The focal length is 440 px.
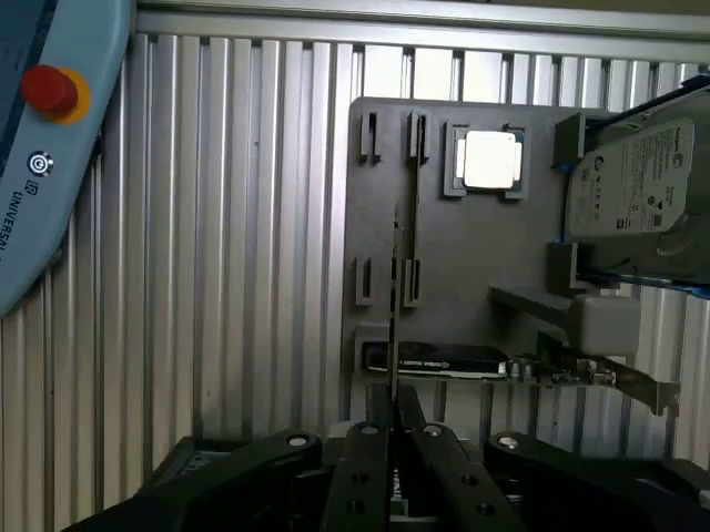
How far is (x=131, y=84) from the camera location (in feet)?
1.109

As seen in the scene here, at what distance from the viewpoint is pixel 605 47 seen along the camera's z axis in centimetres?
34.8

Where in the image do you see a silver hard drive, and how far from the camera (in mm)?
[638,183], 258 mm

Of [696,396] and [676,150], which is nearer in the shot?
[676,150]

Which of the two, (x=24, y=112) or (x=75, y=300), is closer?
(x=24, y=112)

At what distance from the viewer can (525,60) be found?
0.346m

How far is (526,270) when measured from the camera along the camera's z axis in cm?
34.5

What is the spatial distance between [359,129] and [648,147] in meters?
0.191

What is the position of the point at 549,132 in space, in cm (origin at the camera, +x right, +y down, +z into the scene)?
(15.3, -10.9, 33.9)

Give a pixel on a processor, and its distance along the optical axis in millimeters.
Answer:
(488, 161), 326 millimeters

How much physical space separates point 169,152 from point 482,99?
25.1 cm

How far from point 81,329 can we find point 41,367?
4.5cm

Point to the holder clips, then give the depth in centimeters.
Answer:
[366, 283], 33.8 centimeters

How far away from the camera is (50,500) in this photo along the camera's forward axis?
0.354 m

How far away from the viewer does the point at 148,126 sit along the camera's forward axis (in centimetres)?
34.1

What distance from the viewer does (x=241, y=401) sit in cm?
35.4

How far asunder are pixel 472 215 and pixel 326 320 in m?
0.142

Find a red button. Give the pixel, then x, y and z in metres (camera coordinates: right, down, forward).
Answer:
(50, 88), at (-0.194, -0.117, 0.276)

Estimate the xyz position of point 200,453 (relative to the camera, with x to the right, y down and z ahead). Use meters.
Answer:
(-0.120, 0.142, 0.337)

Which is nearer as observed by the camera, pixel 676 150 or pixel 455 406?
pixel 676 150

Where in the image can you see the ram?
(394,311)

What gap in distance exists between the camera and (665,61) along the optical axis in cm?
35.1

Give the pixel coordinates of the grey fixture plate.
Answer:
(444, 254)
